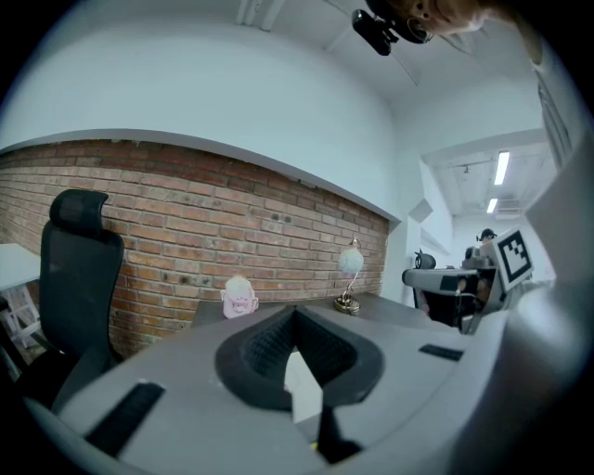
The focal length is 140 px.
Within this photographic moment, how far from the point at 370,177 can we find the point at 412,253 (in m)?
0.833

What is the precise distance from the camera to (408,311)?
0.680 m

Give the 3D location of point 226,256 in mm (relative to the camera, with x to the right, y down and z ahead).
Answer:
(-313, 89, 594)

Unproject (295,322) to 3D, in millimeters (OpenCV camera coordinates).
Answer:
(0, 65, 97)

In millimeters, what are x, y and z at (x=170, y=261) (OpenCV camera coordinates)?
(-536, 104, 475)

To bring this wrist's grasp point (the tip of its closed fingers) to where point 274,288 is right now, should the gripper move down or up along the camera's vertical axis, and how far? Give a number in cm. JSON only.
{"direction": "down", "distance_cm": 21.9}

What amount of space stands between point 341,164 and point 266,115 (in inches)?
18.64

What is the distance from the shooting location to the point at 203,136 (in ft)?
1.359

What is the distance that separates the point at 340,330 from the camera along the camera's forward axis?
0.063 meters

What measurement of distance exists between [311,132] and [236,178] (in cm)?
46.2

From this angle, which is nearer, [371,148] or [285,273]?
[285,273]

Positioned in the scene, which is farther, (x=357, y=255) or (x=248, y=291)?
(x=357, y=255)

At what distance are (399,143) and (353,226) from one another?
46.08 inches

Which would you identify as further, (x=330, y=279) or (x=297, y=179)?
(x=330, y=279)

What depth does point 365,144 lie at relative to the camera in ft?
2.835

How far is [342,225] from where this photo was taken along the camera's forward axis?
920mm

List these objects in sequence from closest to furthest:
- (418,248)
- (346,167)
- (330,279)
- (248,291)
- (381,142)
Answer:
(248,291) < (346,167) < (330,279) < (381,142) < (418,248)

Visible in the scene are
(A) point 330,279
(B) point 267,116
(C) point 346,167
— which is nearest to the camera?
(B) point 267,116

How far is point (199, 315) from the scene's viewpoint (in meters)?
0.417

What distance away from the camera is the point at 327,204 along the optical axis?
85.9 centimetres

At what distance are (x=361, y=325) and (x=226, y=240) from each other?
0.633 meters

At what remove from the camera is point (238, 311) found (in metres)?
0.438

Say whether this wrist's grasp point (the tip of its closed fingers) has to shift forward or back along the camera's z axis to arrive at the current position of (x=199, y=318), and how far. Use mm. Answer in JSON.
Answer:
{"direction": "forward", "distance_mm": 292}

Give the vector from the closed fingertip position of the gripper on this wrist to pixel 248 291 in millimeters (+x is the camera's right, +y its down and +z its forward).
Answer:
(-183, 148, 370)

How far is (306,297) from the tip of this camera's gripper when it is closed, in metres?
0.749

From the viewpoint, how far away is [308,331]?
0.275 feet
